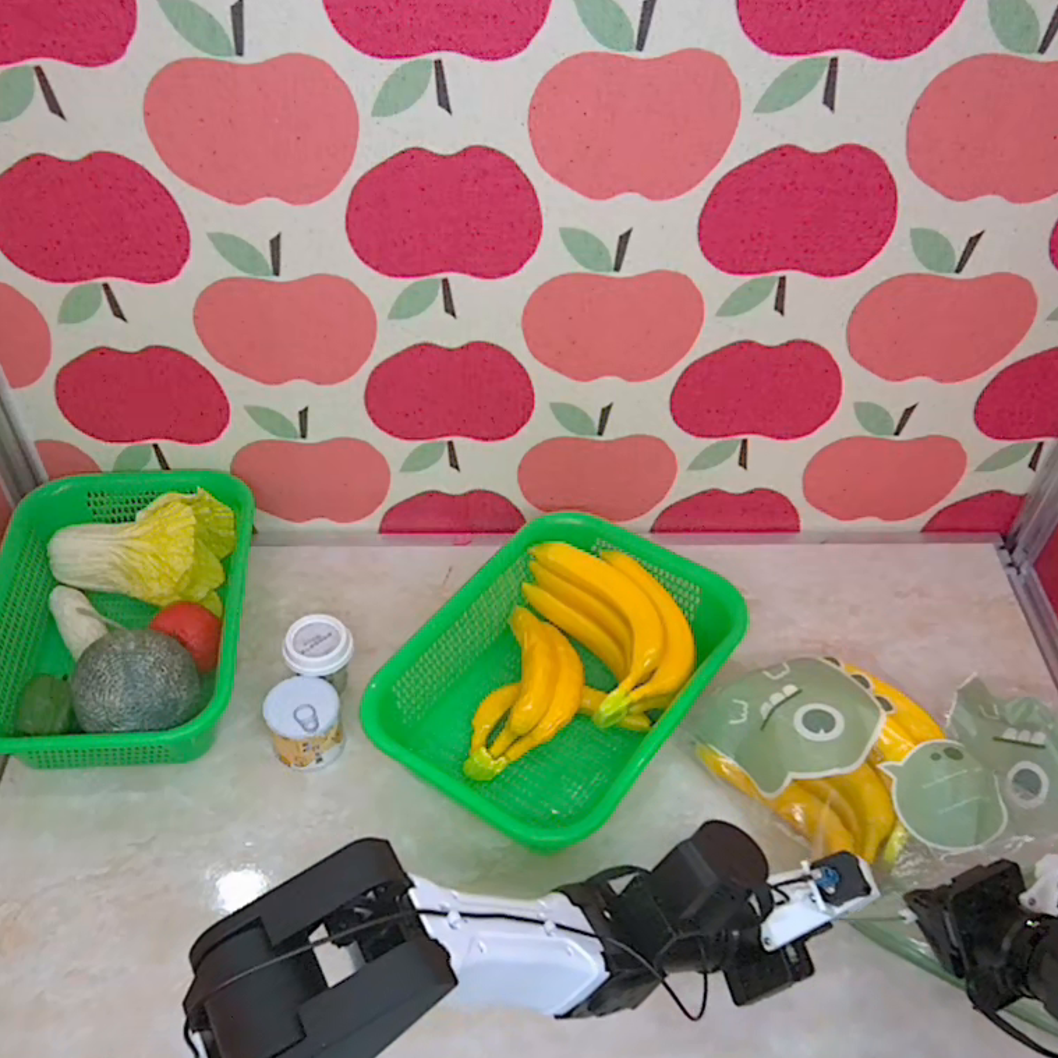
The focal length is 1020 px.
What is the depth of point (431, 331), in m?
1.063
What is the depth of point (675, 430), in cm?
117.1
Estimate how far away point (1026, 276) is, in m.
1.017
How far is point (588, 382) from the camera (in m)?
1.121
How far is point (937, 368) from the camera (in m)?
1.103
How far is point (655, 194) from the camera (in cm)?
97.1
